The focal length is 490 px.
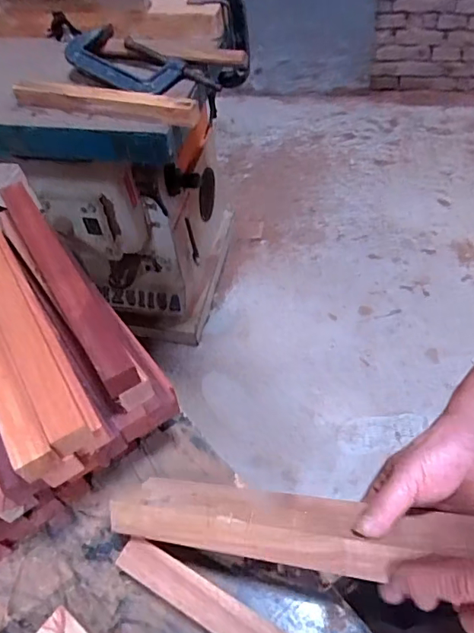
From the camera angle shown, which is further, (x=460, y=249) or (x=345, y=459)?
(x=460, y=249)

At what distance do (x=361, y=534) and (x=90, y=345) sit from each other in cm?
27.3

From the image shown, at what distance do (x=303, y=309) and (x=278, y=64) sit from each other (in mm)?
1282

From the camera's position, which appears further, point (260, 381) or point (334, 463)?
point (260, 381)

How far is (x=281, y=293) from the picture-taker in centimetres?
157.7

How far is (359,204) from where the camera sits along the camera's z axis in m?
1.811

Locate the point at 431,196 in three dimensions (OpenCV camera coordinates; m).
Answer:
(0.721, -0.443, 1.815)

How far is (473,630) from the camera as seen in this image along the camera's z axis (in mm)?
320

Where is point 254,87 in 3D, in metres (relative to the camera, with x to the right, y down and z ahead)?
(0.082, -1.069, 2.301)

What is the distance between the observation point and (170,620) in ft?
1.404

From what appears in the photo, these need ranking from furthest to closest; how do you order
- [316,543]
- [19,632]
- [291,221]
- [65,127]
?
[291,221], [65,127], [19,632], [316,543]

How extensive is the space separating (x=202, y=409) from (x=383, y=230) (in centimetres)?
91.9

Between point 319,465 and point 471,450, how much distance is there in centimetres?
88.0

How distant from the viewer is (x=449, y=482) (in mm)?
367

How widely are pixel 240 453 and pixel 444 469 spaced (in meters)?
0.903

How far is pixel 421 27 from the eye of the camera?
77.96 inches

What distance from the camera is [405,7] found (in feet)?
6.336

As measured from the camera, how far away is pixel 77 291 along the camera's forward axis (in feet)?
1.589

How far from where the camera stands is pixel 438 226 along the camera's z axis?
1.747 m

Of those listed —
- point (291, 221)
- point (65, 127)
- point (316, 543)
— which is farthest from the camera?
point (291, 221)

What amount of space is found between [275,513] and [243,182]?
1.683m

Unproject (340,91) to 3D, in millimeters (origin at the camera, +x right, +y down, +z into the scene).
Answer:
(475, -1032, 2257)

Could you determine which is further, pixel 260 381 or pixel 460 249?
pixel 460 249
